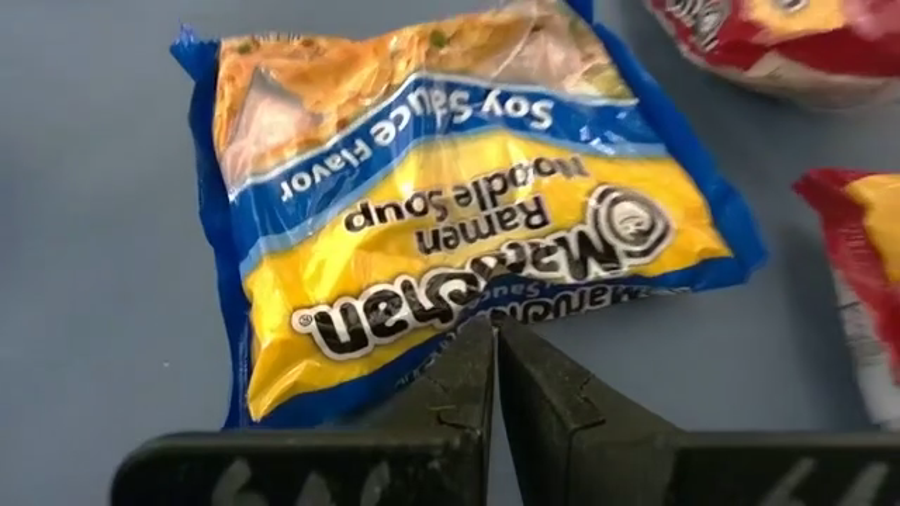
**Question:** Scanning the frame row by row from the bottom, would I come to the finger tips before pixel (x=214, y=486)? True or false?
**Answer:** False.

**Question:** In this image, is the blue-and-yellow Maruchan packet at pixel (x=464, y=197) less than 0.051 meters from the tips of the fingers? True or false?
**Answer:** True.

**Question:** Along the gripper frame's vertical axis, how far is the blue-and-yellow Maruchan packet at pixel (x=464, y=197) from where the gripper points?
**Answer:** 0.030 meters up.

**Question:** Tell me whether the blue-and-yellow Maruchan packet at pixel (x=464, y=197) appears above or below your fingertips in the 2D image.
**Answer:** Above.

